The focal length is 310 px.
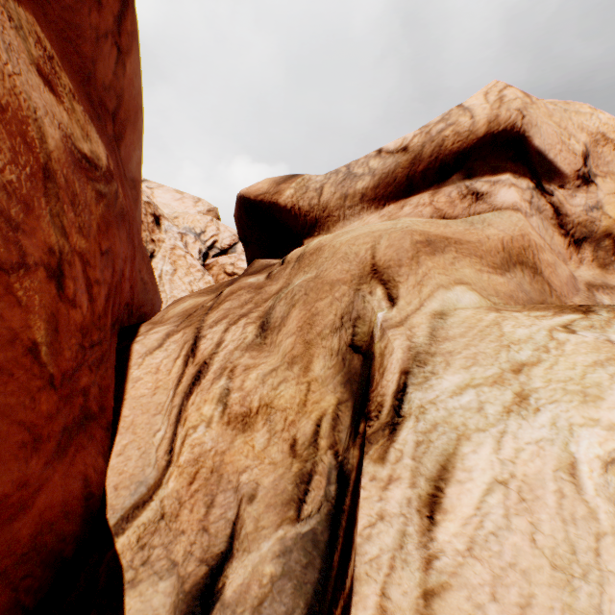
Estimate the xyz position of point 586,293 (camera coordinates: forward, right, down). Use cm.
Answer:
(515, 468, -23)

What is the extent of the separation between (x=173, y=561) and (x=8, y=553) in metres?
1.67

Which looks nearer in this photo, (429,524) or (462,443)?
(429,524)

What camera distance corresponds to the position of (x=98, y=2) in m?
4.75

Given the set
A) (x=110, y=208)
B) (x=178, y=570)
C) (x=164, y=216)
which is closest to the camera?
(x=178, y=570)

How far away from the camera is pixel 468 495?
2070mm

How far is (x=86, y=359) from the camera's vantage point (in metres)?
3.82

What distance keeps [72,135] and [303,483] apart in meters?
5.00

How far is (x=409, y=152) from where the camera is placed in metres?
6.21

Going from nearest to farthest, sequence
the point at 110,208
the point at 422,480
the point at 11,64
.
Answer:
the point at 422,480 < the point at 11,64 < the point at 110,208

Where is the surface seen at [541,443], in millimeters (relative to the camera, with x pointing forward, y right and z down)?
(2242, 1706, 991)

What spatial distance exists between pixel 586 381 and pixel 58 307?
5.01 m

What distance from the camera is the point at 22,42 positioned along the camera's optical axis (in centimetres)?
311

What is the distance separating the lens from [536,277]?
188 inches

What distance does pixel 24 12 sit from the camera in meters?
3.32

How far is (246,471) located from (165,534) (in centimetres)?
121

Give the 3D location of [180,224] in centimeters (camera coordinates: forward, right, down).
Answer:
(3731, -1545, -1009)

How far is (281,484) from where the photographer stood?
369 centimetres

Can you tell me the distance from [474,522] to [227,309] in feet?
14.1

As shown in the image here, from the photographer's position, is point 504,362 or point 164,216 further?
point 164,216

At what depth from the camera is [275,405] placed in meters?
4.07

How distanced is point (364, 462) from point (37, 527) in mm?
3128
